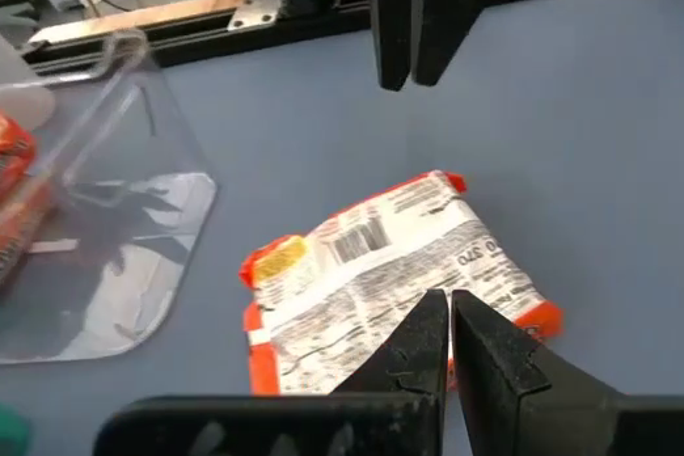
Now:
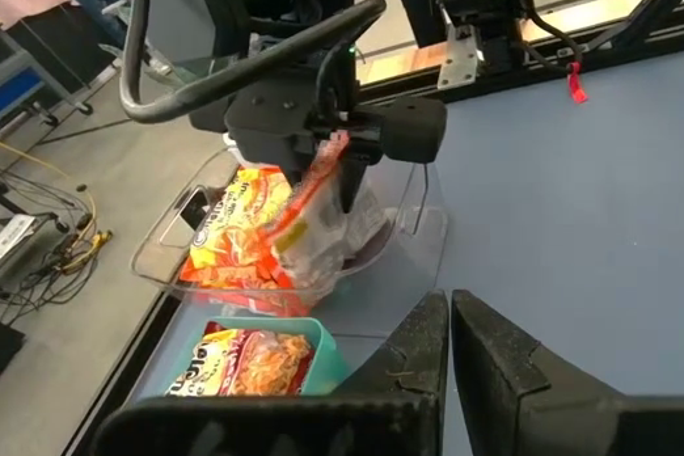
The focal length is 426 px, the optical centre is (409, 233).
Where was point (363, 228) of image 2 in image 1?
[72, 196]
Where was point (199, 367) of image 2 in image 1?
out of view
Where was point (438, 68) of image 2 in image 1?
[233, 10]
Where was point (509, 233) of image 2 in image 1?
[292, 200]
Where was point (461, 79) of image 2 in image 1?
[258, 20]
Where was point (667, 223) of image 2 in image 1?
[475, 180]
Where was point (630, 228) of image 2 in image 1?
hidden
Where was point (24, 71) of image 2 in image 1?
out of view
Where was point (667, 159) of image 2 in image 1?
[479, 110]
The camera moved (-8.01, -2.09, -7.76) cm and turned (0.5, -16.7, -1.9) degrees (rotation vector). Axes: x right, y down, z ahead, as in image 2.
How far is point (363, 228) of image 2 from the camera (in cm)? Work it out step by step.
Match in image 1: (72, 196)
Lens distortion: small
Corrected for the turn = (72, 196) rotated by (-0.5, 16.7, 1.9) degrees = (241, 198)
Parallax in x = 241 - 363 = -122 px
Pixels from centre = 241 - 409 = -168 px
Depth = (focal length · move right - pixels from centre · move ahead) / parallax = (426 · (-8.01) - (-168) · (-7.76)) / (-122) = (-3412.26 - 1303.68) / (-122) = -4715.94 / (-122) = 38.7 cm
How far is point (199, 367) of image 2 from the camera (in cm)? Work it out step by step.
Match in image 1: out of view, so can't triangulate
Estimated depth ≈ 30.8 cm
